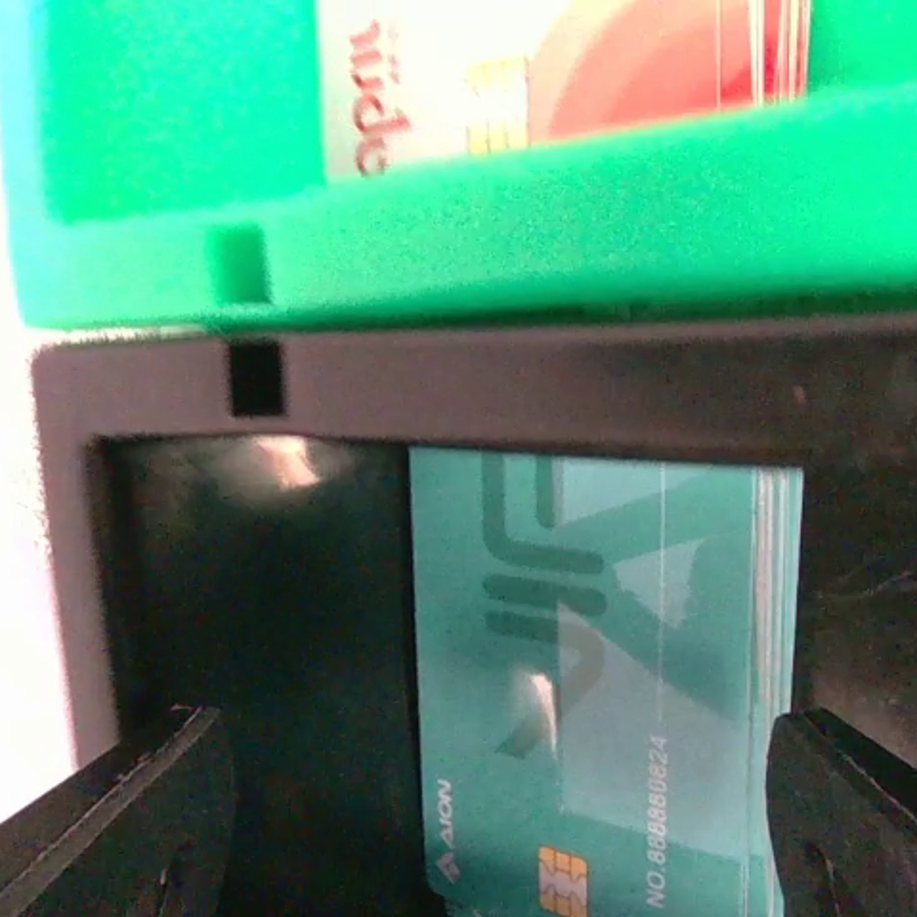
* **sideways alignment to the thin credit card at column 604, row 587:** right 14 millimeters
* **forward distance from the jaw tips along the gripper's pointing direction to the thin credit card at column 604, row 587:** 26 millimeters
